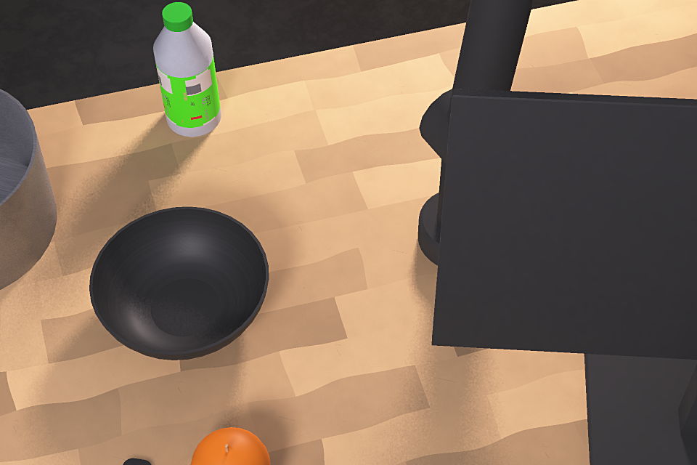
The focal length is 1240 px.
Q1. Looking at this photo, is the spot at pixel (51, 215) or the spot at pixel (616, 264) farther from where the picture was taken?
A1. The spot at pixel (51, 215) is further.

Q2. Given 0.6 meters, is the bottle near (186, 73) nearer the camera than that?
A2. No.

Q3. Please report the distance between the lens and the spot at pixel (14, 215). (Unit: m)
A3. It's roughly 1.19 meters from the lens.

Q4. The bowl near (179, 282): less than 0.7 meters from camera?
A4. No.

